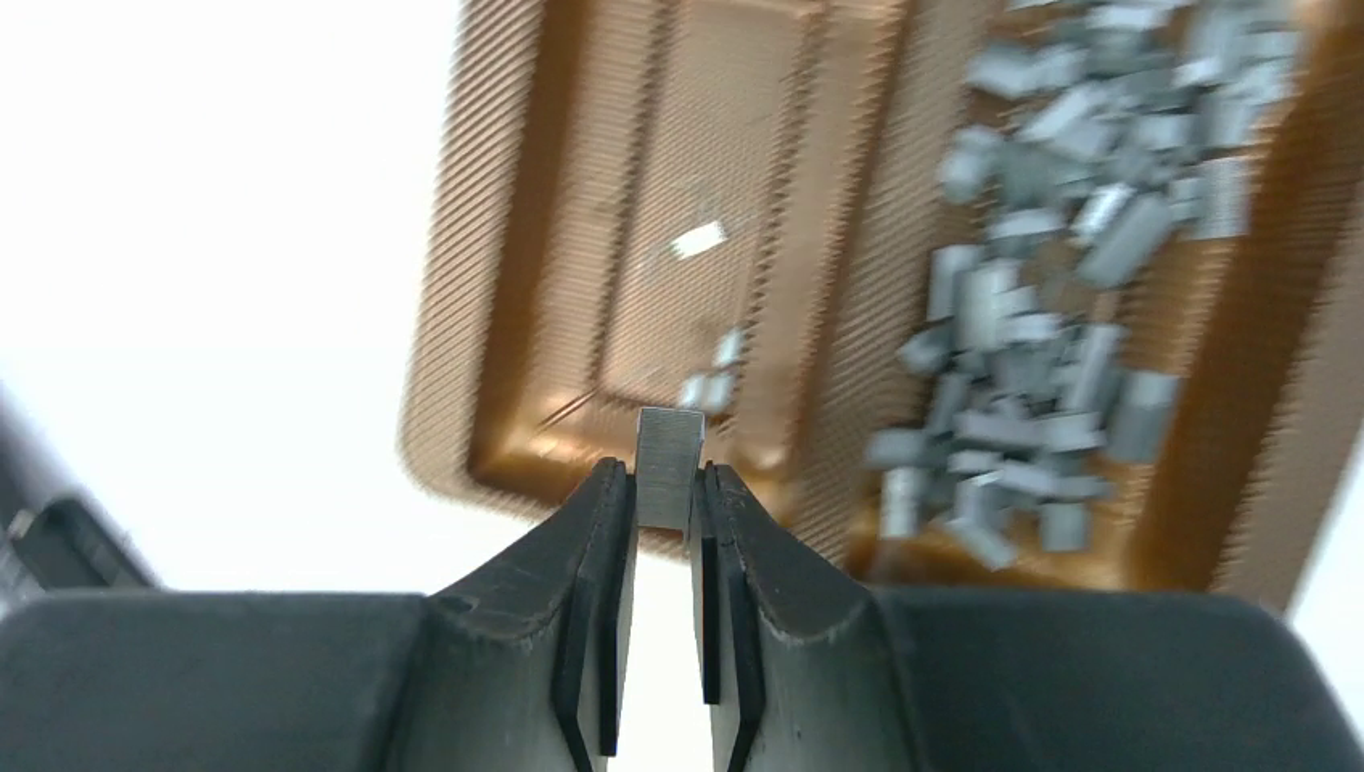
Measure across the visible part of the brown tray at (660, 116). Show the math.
Physical size ~ 24.0 cm
Opposite edges: (424, 299), (1350, 303)
Size in pixels = sqrt((1350 - 424)**2 + (303 - 299)**2) = 926 px
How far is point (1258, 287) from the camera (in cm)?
19.0
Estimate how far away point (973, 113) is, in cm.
21.2
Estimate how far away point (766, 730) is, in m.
0.057
